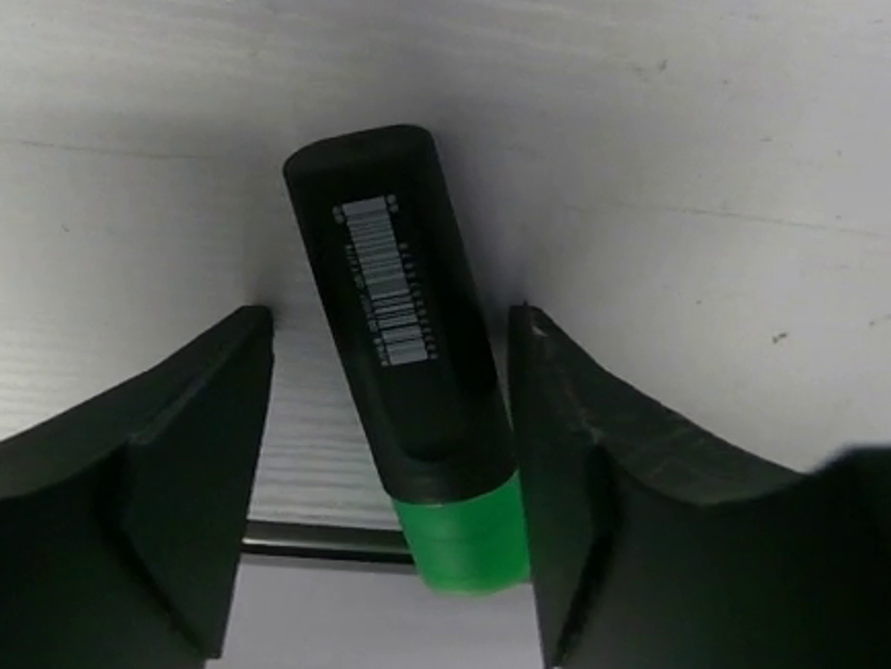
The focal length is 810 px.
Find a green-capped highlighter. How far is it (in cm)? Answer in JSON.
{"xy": [370, 193], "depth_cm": 12.3}
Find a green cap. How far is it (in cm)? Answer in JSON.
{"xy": [465, 542], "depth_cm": 16.1}
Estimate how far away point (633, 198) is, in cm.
13.7
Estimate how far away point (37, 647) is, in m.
0.06
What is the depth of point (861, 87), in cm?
12.6
